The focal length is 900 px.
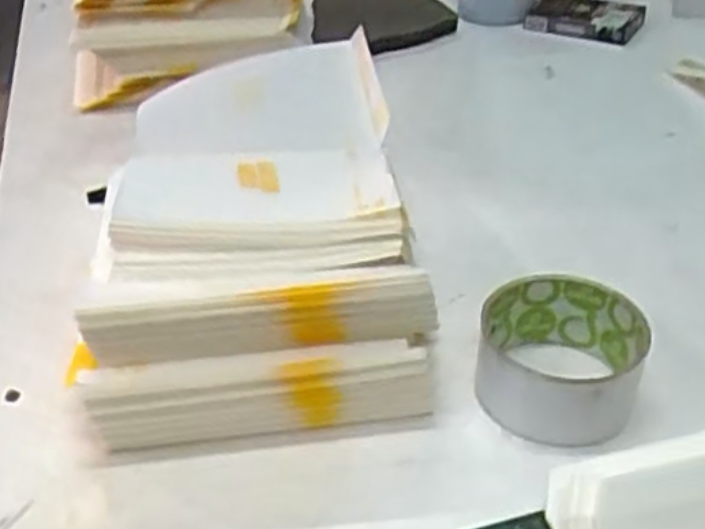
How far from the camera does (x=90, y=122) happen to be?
2.641 ft

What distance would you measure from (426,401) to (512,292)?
82 millimetres

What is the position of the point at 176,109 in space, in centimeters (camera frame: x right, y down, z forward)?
(-12.9, -11.3, 64.7)

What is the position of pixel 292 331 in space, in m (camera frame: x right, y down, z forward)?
(-0.031, 0.034, 0.454)

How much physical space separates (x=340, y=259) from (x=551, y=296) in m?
0.120

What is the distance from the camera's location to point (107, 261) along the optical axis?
0.490m

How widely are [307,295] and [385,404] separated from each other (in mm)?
75

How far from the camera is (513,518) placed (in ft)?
1.396

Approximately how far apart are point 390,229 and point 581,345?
132 millimetres

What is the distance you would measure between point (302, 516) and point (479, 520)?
8.3 centimetres

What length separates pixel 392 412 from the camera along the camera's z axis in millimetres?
472

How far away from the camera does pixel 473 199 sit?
2.101ft

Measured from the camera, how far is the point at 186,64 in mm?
793

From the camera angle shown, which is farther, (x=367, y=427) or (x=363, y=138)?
(x=363, y=138)

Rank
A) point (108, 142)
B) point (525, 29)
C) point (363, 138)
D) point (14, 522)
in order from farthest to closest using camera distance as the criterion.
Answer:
point (525, 29) → point (108, 142) → point (363, 138) → point (14, 522)

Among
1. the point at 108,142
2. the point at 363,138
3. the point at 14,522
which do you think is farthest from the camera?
the point at 108,142

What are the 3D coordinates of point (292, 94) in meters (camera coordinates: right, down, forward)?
(-0.043, -0.120, 0.634)

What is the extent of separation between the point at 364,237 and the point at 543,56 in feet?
1.469

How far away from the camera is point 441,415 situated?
48.6 centimetres

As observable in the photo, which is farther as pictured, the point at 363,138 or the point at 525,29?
the point at 525,29

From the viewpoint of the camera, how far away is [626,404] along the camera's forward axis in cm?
45.9

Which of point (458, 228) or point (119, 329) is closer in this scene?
point (119, 329)

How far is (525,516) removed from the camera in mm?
427
